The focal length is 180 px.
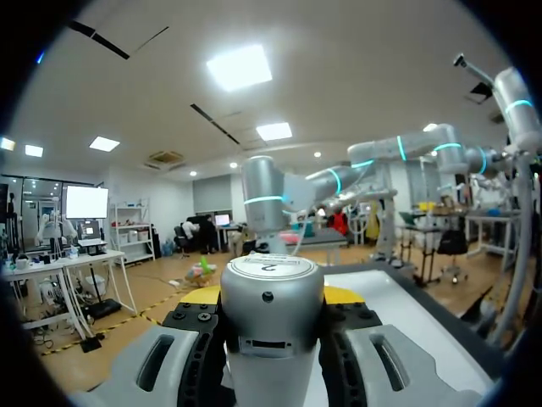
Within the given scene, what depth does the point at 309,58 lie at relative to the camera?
1.433 meters

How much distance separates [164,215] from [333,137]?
5.042 meters

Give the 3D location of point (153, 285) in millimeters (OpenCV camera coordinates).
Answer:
(-2000, 1245, 2269)

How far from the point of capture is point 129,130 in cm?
206.5

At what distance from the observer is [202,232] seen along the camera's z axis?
16.376 feet

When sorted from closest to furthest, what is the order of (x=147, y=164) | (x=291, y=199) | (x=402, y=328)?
(x=402, y=328) < (x=291, y=199) < (x=147, y=164)

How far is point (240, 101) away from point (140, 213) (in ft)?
13.398

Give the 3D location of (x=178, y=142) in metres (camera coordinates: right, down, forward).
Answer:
(-1.933, -1.351, 3.028)

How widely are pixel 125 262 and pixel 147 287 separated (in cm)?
177.9

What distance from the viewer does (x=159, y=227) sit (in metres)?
4.446

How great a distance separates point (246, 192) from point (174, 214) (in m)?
5.458

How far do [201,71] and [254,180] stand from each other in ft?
6.374

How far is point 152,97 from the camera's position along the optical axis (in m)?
1.571

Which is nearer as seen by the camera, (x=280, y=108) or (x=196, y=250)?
(x=280, y=108)

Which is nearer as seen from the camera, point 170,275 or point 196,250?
point 170,275

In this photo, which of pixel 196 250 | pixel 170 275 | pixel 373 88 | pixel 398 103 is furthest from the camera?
pixel 196 250

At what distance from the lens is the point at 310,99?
227.0 cm

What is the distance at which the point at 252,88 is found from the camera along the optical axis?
194.0cm

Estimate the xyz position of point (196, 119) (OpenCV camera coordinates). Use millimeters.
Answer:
(-1274, -1445, 2433)

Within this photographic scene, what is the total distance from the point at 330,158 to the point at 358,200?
3485 millimetres

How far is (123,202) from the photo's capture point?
11.136 ft

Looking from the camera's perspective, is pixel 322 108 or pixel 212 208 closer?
pixel 322 108

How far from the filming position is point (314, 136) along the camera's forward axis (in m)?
3.604
